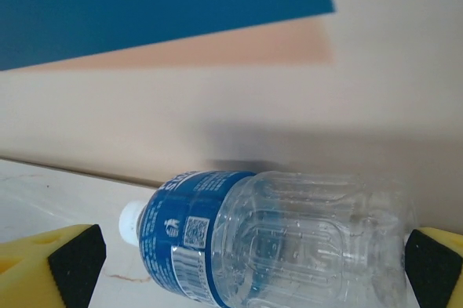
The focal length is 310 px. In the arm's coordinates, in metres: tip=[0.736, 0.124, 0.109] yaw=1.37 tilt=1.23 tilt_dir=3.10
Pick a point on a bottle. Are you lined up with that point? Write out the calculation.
Bottle: pixel (271, 244)
Where the gripper would land if it went straight down: (312, 294)
Gap right in the image ≈ -0.014 m
Gap up in the image ≈ 0.020 m
Image right, in the arm's axes = (cos(yaw), sin(yaw)) = (cos(1.37), sin(1.37)) = (0.199, 0.980)
Image up, in the arm's axes = (-sin(yaw), cos(yaw)) = (-0.980, 0.199)
Move = gap right × image right + gap up × image up = -0.014 × (0.199, 0.980) + 0.020 × (-0.980, 0.199) = (-0.022, -0.010) m
Target = tip + move = (0.736, 0.124) + (-0.022, -0.010) = (0.714, 0.114) m
Length of the move = √((-0.022)² + (-0.010)²) = 0.024 m
Lined up (within 0.02 m)? 0.024 ≥ 0.02, so no
